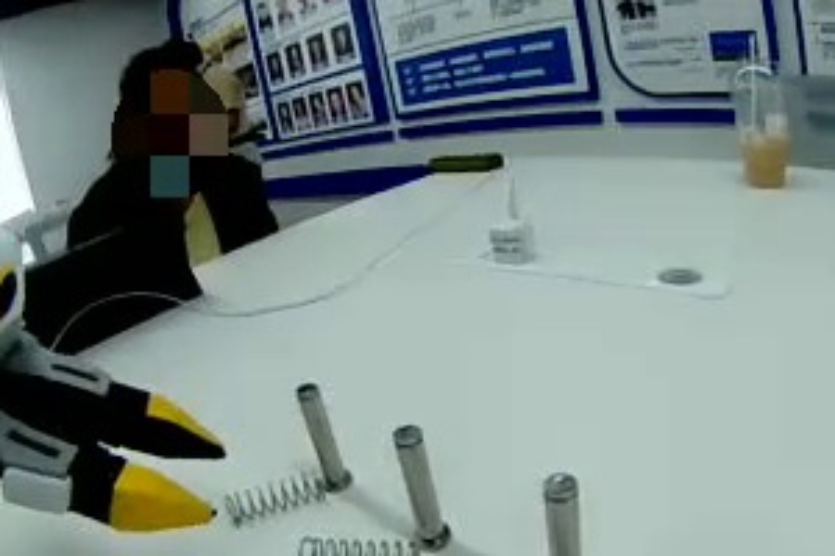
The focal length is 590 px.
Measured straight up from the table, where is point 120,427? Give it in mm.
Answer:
64 millimetres.
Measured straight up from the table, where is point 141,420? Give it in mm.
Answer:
64 millimetres.
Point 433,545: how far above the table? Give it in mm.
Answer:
0 millimetres.
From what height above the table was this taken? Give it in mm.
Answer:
181 millimetres.
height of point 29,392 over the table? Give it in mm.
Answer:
99 millimetres.
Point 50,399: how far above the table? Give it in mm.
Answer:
91 millimetres.
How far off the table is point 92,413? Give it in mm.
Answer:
76 millimetres.
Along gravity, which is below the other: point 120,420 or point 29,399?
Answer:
Point 120,420.
